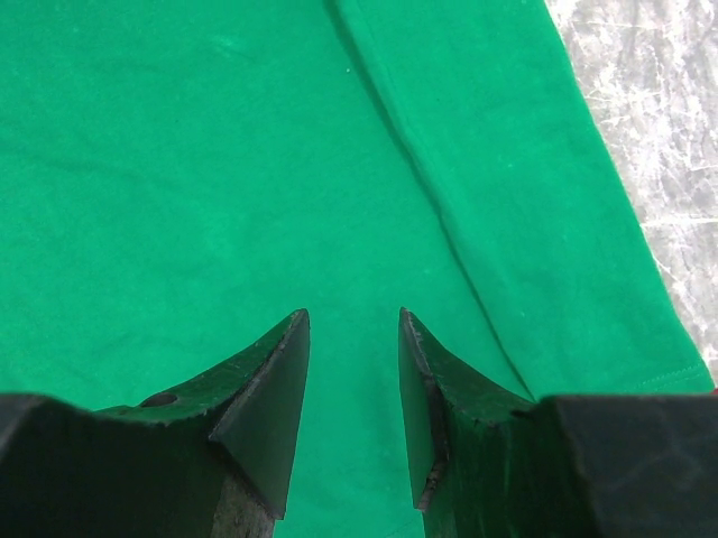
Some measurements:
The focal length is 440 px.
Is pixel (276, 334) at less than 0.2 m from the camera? yes
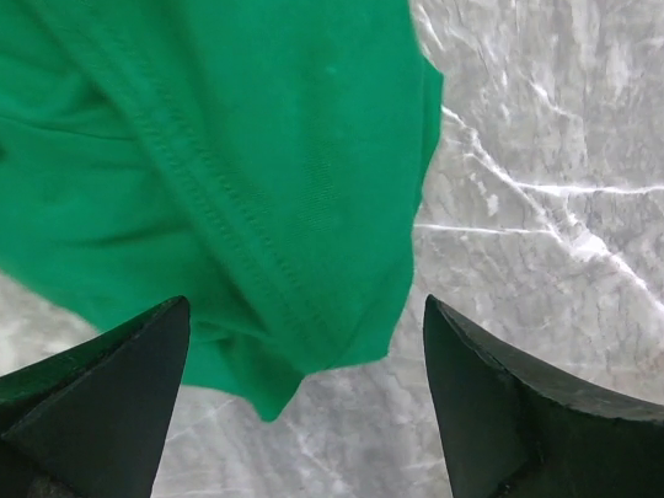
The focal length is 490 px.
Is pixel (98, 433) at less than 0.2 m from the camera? yes
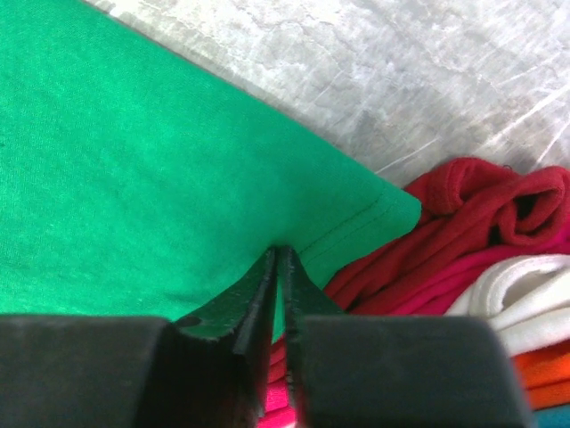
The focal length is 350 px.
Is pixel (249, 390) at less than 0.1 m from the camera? yes
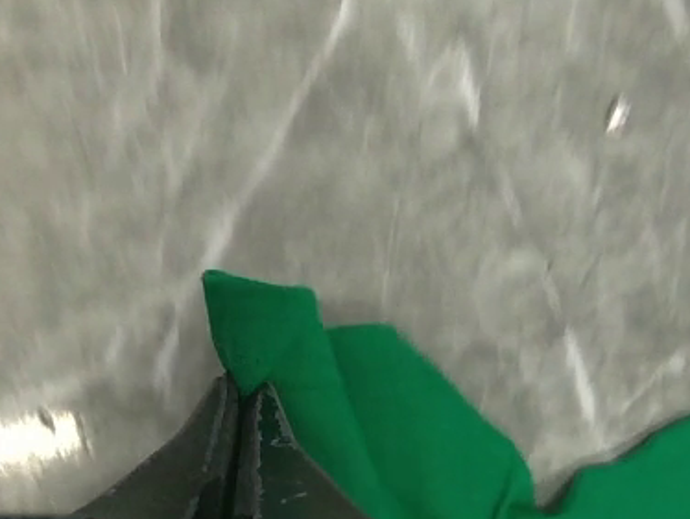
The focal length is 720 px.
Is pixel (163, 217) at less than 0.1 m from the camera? no
